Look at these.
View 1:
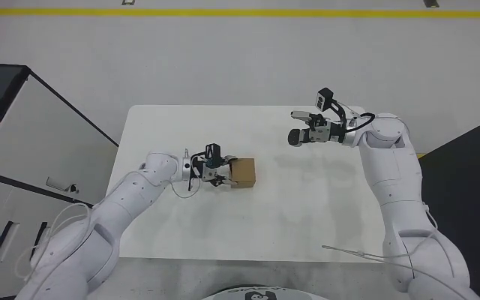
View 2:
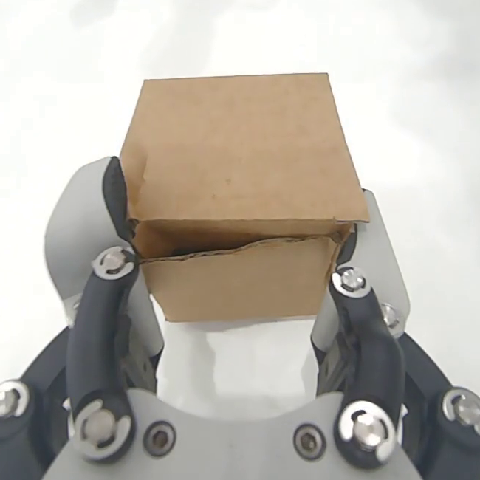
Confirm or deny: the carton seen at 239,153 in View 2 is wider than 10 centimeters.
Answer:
No.
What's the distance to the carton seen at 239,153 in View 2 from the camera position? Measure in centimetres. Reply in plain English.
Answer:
The carton seen at 239,153 in View 2 sits about 12.4 centimeters away.
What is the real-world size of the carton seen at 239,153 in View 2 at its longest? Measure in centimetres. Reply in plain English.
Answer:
It's about 10.6 centimeters long.
